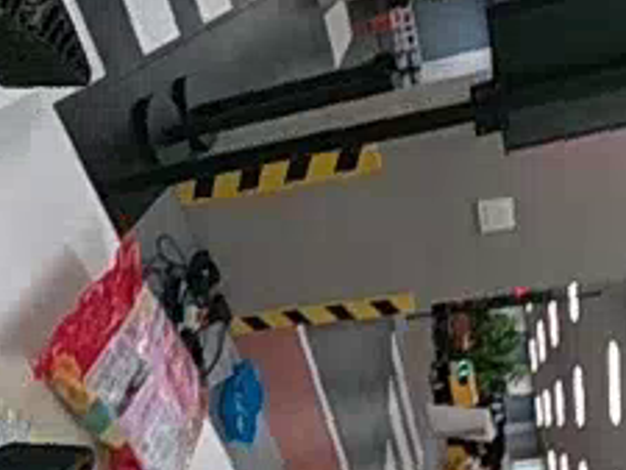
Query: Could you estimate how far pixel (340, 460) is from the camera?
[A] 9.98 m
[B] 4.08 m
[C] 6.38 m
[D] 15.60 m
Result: B
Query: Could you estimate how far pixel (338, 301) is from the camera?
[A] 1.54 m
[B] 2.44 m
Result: B
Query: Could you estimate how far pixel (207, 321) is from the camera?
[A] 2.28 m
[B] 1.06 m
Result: A
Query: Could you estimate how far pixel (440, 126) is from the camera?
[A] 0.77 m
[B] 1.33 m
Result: B
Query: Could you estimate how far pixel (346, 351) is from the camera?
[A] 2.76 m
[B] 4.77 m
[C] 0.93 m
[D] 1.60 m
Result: B
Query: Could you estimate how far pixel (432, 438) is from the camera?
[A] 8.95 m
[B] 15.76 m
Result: A
